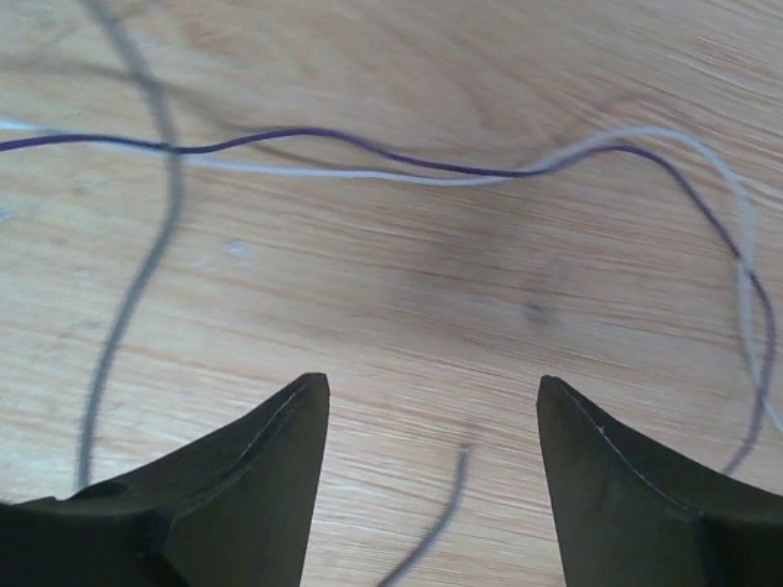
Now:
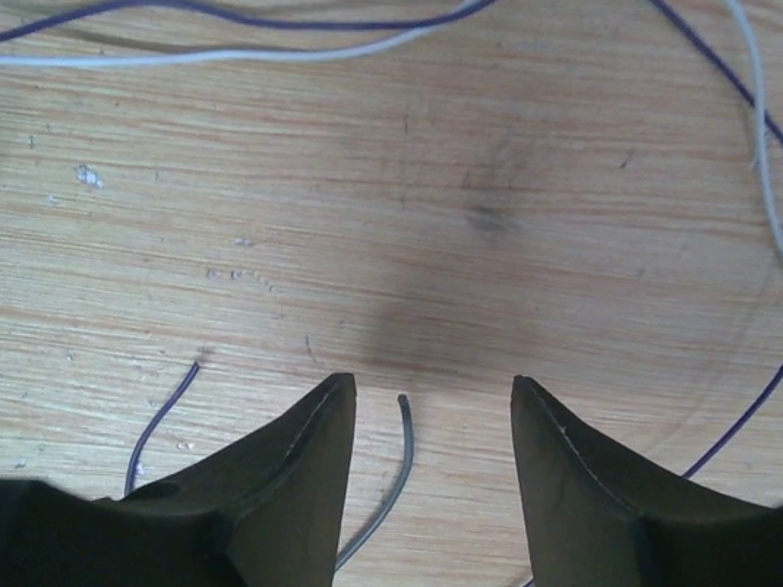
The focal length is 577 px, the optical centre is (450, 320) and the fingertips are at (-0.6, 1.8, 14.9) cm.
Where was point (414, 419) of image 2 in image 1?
[459, 468]
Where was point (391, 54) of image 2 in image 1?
[484, 187]
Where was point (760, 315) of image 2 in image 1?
[728, 405]
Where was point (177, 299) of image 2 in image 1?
[287, 354]
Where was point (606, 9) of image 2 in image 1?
[637, 175]
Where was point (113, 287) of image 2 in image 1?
[234, 339]
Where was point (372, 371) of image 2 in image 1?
[431, 425]
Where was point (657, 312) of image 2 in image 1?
[653, 396]
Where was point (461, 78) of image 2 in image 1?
[530, 209]
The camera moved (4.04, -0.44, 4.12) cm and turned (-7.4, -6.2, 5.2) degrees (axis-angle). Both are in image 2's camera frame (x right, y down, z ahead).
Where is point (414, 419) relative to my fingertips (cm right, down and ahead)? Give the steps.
Same point in image 1: (459, 468)
Lens distortion: small
With the camera's turn undone = (459, 468) rotated by (7.4, 6.2, -5.2) degrees = (531, 387)
Parallax in x = 531 - 414 = 117 px
Pixels from centre = 531 - 450 = 81 px
Depth = (focal length × move right - pixels from centre × move ahead) / parallax = (577 × 4.04 - 81 × 4.12) / 117 = (2331.08 - 333.72) / 117 = 1997.36 / 117 = 17.1 cm
Right of the camera = (x - centre x) × depth / focal length = (414 - 450) × 17.1 / 577 = -1.1 cm
Down from the camera = (y - centre y) × depth / focal length = (419 - 320) × 17.1 / 577 = 2.9 cm
Offset = (right, down, depth) - fingertips = (-1.1, 2.9, 17.1) - (-0.6, 1.8, 14.9) = (-0.5, 1.1, 2.2) cm
Would the fingertips close on that exact spot? no
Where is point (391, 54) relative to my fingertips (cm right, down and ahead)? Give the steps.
Same point in image 1: (484, 187)
Lens distortion: small
With the camera's turn undone = (484, 187) rotated by (7.4, 6.2, -5.2) degrees = (534, 98)
Parallax in x = 534 - 391 = 143 px
Pixels from centre = 534 - 450 = 84 px
Depth = (focal length × move right - pixels from centre × move ahead) / parallax = (577 × 4.04 - 84 × 4.12) / 143 = (2331.08 - 346.08) / 143 = 1985 / 143 = 13.9 cm
Right of the camera = (x - centre x) × depth / focal length = (391 - 450) × 13.9 / 577 = -1.4 cm
Down from the camera = (y - centre y) × depth / focal length = (54 - 320) × 13.9 / 577 = -6.4 cm
Offset = (right, down, depth) - fingertips = (-1.4, -6.4, 13.9) - (-0.6, 1.8, 14.9) = (-0.8, -8.2, -1.0) cm
Would the fingertips close on that exact spot? no
